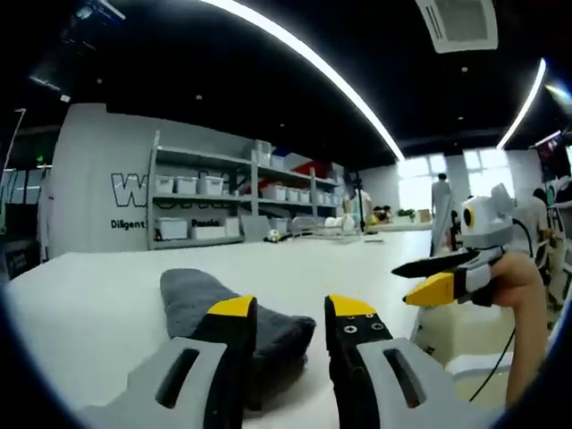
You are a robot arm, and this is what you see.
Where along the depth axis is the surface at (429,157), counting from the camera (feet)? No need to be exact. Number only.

15

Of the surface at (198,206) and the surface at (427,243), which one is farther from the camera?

surface at (198,206)

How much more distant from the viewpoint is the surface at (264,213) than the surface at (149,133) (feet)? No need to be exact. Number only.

5

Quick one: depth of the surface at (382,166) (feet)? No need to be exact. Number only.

18

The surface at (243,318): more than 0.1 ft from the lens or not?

Yep.

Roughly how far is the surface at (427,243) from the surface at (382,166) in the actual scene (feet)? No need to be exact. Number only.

18

